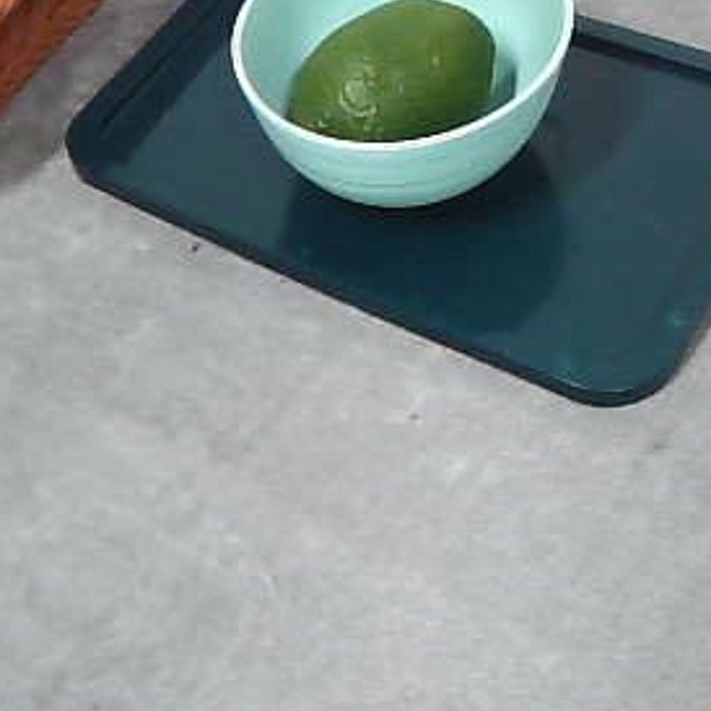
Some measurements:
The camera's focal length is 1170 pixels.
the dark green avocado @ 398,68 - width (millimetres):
67
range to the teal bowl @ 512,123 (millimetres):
393
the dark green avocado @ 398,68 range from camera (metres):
0.409
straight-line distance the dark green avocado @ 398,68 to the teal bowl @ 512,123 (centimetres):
4.7
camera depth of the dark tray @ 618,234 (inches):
16.6
